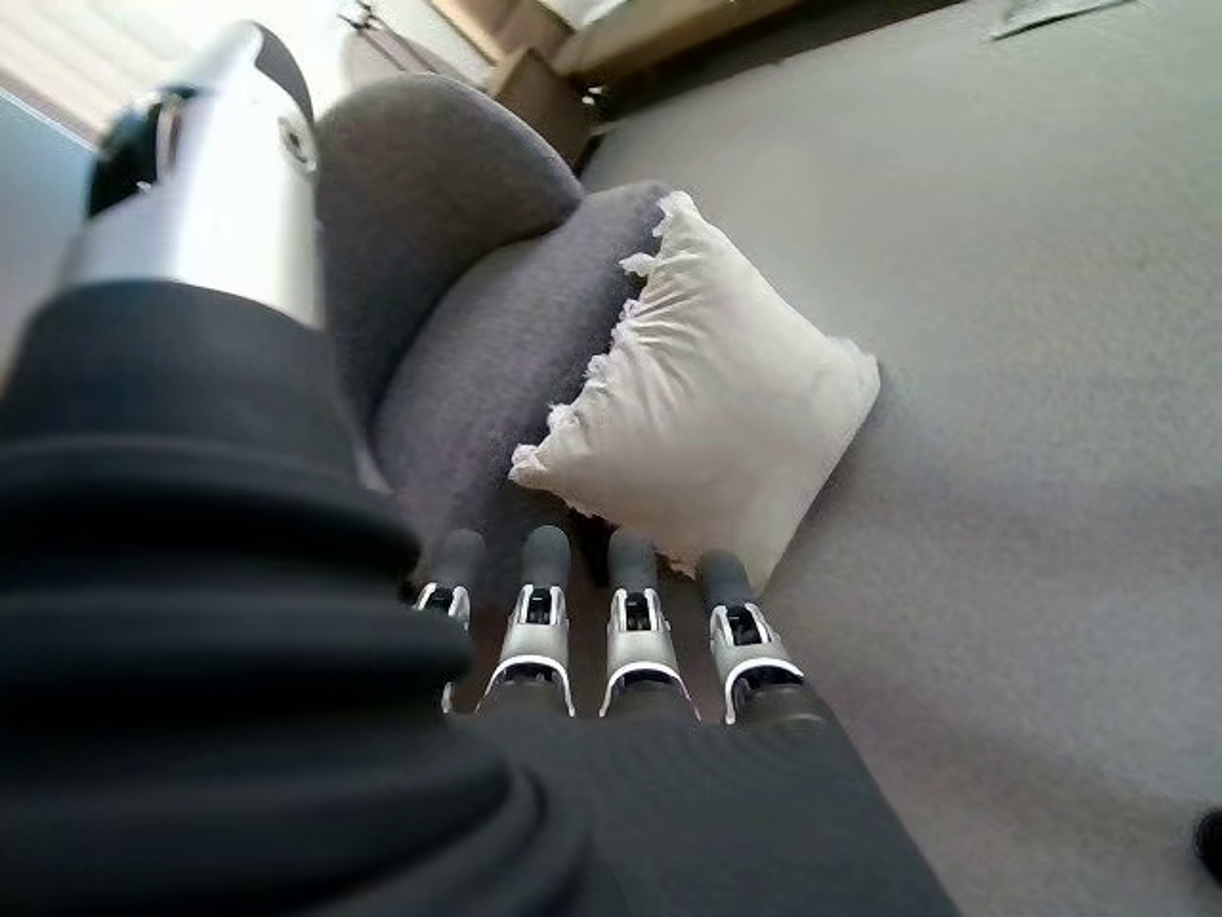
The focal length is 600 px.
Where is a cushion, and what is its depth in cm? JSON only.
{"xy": [709, 421], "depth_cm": 73.5}
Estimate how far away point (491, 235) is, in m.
1.17
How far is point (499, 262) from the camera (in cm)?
112.9
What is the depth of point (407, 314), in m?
1.31
